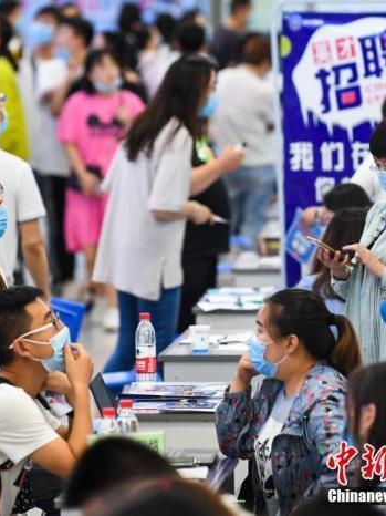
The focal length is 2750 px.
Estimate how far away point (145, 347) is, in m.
9.79
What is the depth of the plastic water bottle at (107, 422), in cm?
751.9
